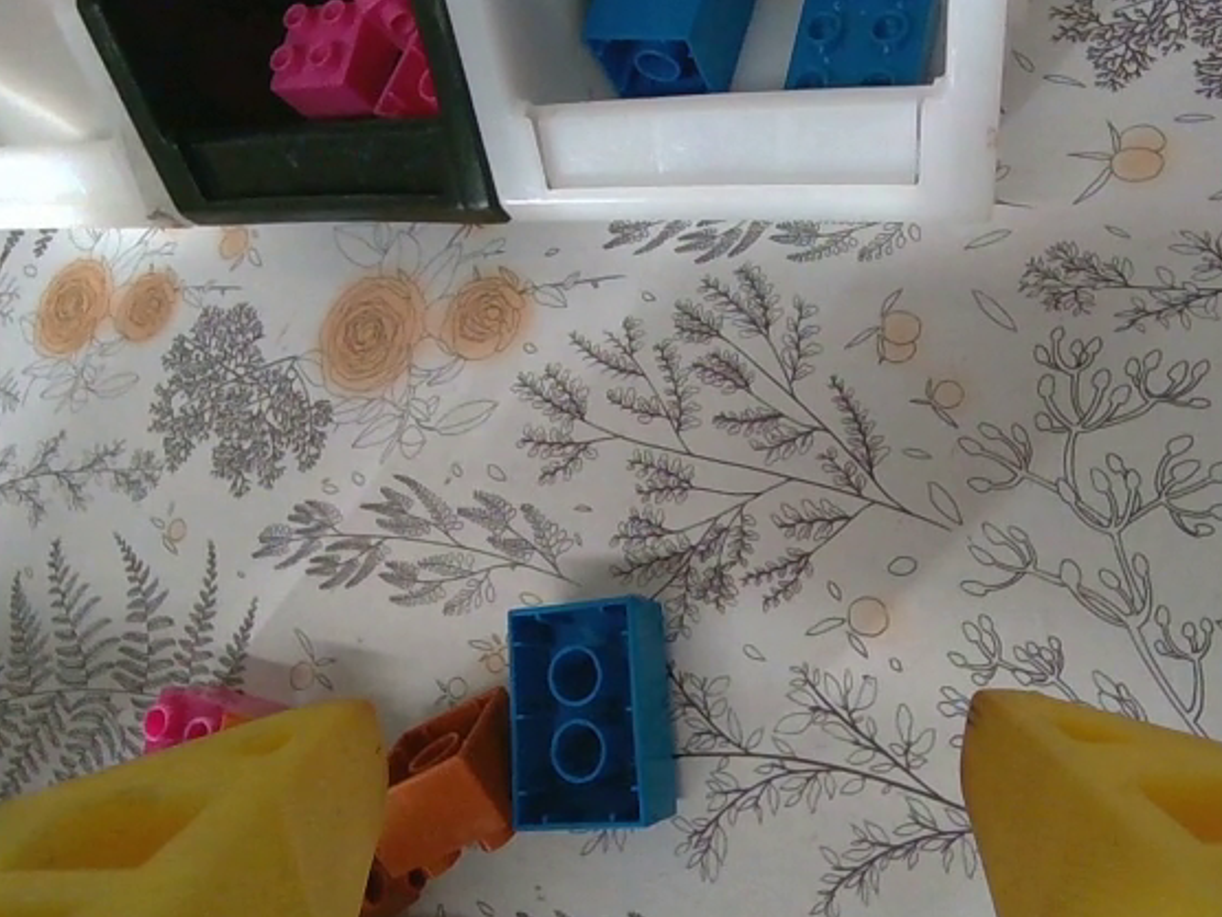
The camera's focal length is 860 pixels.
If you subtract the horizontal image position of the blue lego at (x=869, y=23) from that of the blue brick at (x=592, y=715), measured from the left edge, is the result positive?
No.
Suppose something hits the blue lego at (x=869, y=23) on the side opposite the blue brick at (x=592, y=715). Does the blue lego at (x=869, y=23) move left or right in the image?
Left.
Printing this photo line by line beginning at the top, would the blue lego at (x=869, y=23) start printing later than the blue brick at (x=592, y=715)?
No.
